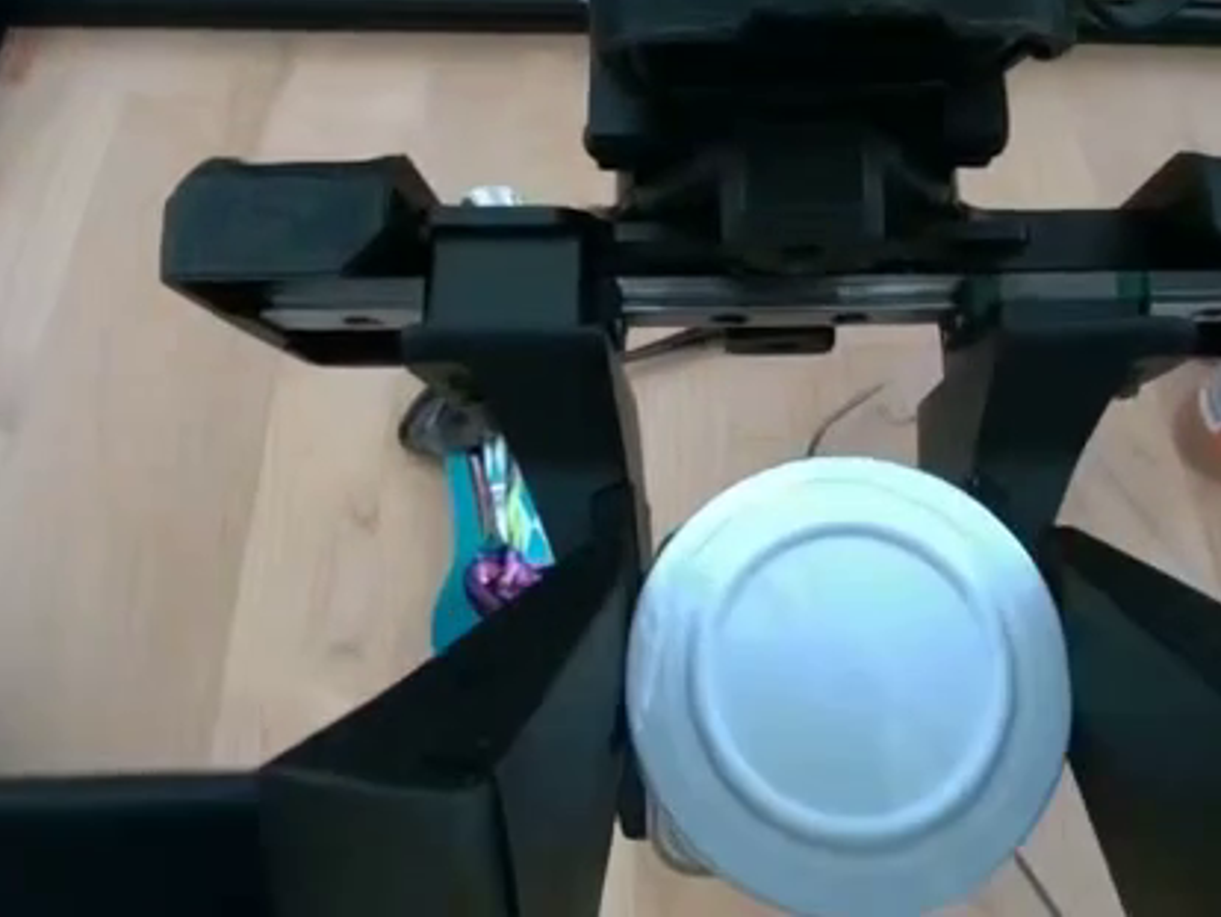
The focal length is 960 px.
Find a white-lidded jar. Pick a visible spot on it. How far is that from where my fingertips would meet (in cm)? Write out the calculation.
Where the fingertips would meet: pixel (828, 562), depth ≈ 11.0 cm
White-lidded jar: pixel (844, 653), depth ≈ 9.2 cm
Ahead = object depth - fingertip depth = 9.2 - 11.0 = -1.8 cm
Right of the fingertips ≈ 0.0 cm
Down from the fingertips ≈ 0.6 cm
Total distance = √(ahead² + right² + down²) = √((-1.8)² + 0.0² + 0.6²) = 1.9 cm
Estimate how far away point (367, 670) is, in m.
0.335
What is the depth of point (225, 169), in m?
0.132
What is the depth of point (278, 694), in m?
0.328
